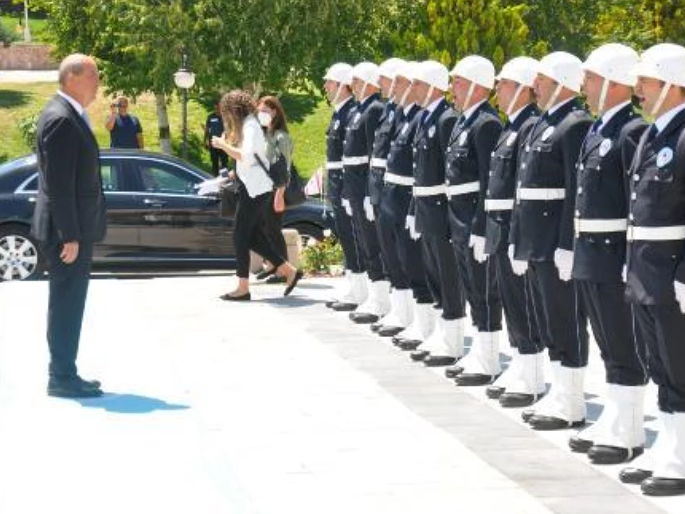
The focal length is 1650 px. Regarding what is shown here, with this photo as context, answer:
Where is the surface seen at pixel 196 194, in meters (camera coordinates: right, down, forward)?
(-1.57, -0.68, 17.73)

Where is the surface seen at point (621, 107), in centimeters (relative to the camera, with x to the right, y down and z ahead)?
(141, -75, 836)

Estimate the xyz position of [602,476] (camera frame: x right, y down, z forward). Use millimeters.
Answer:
(1271, 1071, 8081)

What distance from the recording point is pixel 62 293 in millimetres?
9737

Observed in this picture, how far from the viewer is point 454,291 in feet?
37.1

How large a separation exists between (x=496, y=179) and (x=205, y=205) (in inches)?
319

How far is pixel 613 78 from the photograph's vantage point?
8312 mm

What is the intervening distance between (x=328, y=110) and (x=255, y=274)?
30.4 meters

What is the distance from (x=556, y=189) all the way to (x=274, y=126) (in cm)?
593

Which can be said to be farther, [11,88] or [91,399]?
[11,88]

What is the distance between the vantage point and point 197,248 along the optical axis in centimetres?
1771

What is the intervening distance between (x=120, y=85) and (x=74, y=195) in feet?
93.5

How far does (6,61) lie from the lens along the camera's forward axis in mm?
58708

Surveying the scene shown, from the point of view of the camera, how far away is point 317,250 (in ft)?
56.9

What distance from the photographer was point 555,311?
9257mm

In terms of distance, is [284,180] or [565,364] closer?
[565,364]

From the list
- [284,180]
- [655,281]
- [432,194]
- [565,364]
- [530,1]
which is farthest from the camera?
[530,1]

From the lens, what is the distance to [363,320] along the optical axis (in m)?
13.6

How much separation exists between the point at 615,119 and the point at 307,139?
114 ft

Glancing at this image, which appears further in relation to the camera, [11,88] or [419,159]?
[11,88]

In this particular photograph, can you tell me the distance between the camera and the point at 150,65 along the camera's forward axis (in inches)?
1438

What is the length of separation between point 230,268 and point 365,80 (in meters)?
5.30

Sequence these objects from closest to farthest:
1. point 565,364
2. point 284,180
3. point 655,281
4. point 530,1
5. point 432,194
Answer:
point 655,281 < point 565,364 < point 432,194 < point 284,180 < point 530,1
